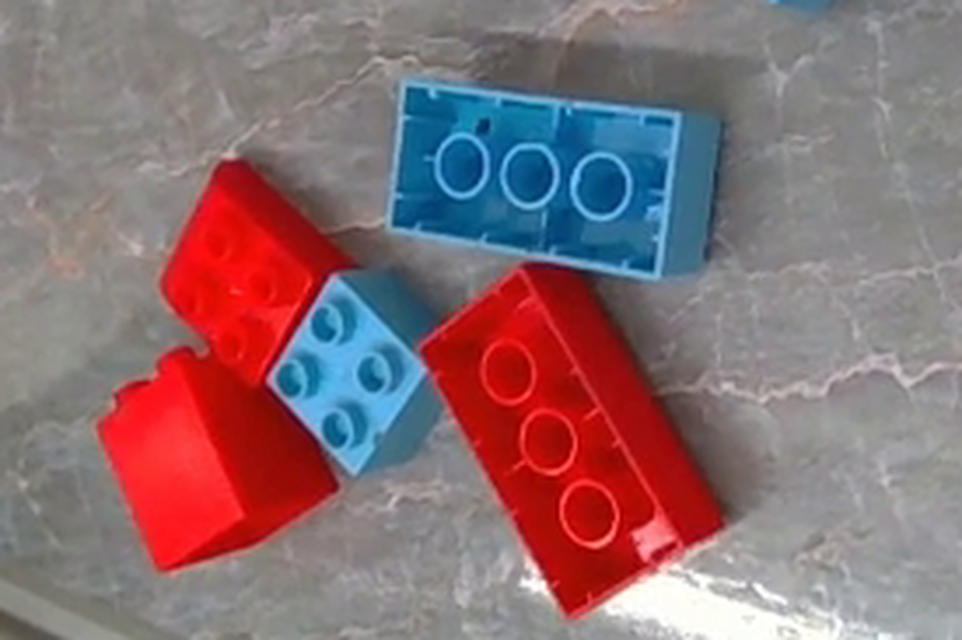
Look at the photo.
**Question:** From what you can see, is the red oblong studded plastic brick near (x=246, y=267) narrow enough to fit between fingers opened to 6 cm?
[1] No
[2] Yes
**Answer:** 2

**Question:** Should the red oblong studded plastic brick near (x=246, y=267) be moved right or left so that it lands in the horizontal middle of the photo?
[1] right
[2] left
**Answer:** 1

